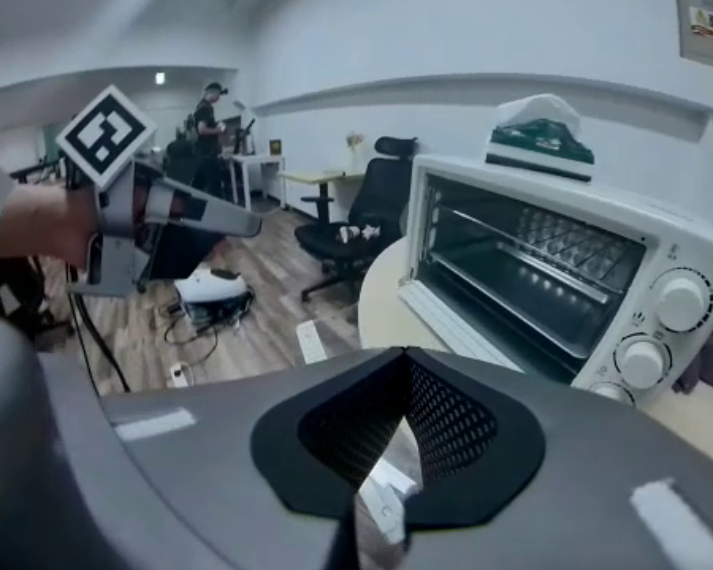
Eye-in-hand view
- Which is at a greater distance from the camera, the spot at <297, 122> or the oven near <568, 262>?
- I'd go with the spot at <297, 122>.
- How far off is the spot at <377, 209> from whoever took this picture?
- It's roughly 1.52m from the lens.
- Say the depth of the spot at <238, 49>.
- The depth is 2.50m.
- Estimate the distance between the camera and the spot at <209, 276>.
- Depth: 1.42m.
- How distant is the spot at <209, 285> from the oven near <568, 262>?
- Approximately 1.63m.
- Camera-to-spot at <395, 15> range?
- About 0.94m from the camera.
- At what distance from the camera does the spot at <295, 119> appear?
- 2.35m, roughly.
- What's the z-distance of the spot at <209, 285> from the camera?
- Approximately 1.38m.
